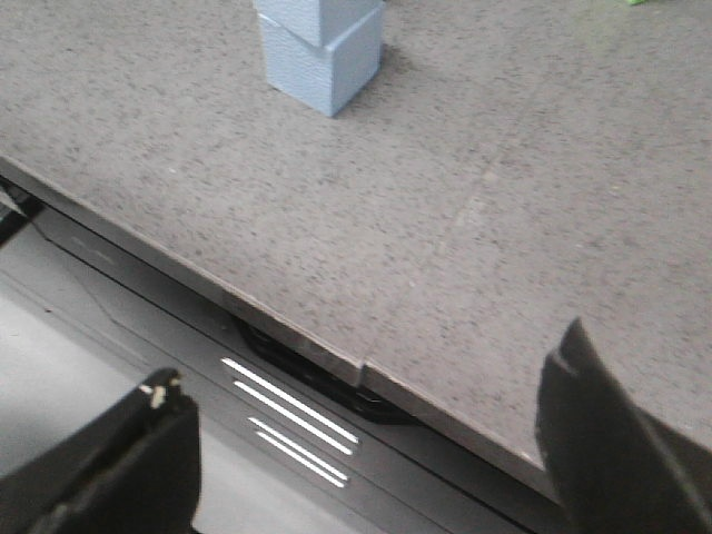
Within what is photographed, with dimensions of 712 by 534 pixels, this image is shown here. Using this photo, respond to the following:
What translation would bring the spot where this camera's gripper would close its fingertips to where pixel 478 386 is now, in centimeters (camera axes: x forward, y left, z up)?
(18.2, -6.6, -4.0)

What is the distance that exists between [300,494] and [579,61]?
96.2 centimetres

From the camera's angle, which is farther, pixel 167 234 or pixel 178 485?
pixel 167 234

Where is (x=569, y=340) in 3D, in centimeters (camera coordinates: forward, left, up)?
(23.9, -9.4, -3.8)

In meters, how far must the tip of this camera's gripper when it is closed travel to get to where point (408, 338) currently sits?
0.20

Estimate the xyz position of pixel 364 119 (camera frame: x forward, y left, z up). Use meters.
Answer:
(0.394, -0.009, 0.097)

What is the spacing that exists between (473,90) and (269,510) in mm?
959

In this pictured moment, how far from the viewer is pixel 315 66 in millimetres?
363

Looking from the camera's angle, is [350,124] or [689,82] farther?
[689,82]

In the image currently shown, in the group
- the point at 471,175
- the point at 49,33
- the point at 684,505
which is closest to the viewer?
the point at 684,505

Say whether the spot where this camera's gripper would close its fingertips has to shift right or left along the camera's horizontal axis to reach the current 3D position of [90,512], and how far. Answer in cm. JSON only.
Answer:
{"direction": "left", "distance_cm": 3.9}

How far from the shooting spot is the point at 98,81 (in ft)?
1.31

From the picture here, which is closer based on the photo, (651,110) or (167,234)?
(167,234)

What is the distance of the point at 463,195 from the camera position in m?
0.36

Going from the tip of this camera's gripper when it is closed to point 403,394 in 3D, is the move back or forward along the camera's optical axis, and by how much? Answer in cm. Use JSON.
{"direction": "forward", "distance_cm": 19.0}

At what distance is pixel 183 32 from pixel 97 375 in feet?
3.24

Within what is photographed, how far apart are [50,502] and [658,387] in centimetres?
31.4

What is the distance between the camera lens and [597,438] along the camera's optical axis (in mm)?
90

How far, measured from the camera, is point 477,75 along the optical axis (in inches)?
16.64

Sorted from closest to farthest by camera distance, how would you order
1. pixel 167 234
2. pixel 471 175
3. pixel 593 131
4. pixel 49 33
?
pixel 167 234 < pixel 471 175 < pixel 593 131 < pixel 49 33

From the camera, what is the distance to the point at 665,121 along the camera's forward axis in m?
0.41

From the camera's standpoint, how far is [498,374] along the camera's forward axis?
302 mm

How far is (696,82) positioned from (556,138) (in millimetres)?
136

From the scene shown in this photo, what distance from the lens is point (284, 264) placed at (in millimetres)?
331

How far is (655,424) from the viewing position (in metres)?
0.09

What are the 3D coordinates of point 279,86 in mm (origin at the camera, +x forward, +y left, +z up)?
(402, 53, 123)

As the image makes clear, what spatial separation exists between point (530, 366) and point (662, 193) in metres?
0.17
